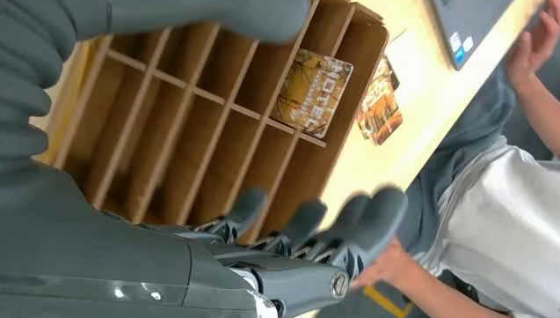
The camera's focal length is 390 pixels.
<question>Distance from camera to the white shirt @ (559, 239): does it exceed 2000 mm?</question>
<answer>nope</answer>
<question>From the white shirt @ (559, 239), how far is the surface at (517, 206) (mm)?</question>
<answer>104 mm</answer>
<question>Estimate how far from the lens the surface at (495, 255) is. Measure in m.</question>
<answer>0.842 m</answer>
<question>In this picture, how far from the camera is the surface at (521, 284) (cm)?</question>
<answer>79.7 cm</answer>
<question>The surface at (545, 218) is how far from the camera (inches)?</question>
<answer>30.9 in</answer>
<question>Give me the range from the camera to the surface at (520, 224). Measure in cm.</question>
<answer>80.8 cm</answer>
